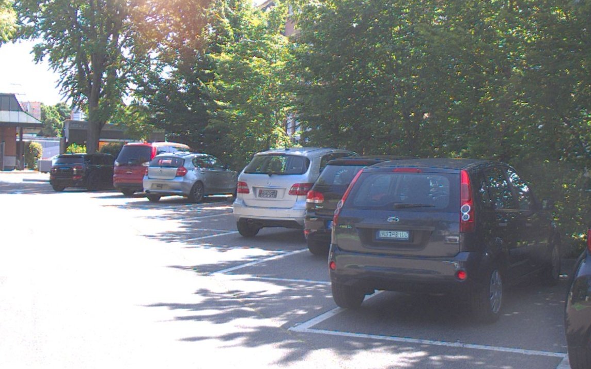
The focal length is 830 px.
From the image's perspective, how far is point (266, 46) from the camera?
2651cm

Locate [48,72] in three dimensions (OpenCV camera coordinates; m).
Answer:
(-13.14, -5.69, 44.42)

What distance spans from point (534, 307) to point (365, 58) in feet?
40.1

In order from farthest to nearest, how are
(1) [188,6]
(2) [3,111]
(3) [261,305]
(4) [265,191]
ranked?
(2) [3,111] → (1) [188,6] → (4) [265,191] → (3) [261,305]

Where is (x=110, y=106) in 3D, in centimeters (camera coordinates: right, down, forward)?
(-801, -323, 3625)

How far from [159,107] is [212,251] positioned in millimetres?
22059

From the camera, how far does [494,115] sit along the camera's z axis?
563 inches

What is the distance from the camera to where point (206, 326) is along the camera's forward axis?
766cm

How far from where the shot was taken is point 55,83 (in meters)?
39.5

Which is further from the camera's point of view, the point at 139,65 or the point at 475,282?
the point at 139,65

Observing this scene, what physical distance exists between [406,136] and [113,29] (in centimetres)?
2828

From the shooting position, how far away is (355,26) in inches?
658

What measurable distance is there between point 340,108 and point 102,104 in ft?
81.1

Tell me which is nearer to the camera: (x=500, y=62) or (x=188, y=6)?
(x=500, y=62)

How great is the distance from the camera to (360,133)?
1933 cm

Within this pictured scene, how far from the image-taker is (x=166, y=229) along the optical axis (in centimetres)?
1690

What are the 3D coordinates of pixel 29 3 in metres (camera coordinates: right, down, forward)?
(-12.52, -8.11, 39.21)

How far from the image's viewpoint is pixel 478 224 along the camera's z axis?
7.55m

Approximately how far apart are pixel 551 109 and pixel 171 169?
14873 millimetres

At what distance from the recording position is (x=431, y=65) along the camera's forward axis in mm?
13841

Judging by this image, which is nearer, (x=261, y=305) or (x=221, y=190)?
(x=261, y=305)

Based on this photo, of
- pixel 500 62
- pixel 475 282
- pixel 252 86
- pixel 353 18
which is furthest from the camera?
pixel 252 86

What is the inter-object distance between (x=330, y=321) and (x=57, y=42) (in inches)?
1300
